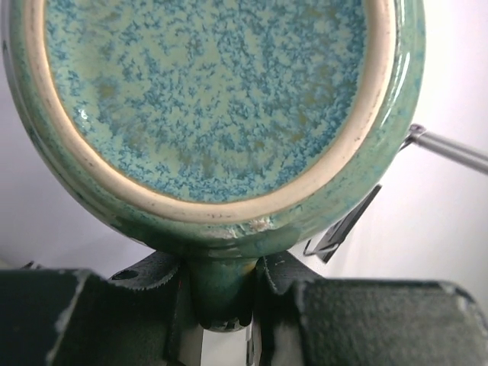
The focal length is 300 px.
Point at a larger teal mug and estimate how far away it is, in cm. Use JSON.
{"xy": [219, 129], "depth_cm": 7.2}
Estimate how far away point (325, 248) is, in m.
0.630
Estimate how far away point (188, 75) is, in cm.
7.2
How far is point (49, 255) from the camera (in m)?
0.665
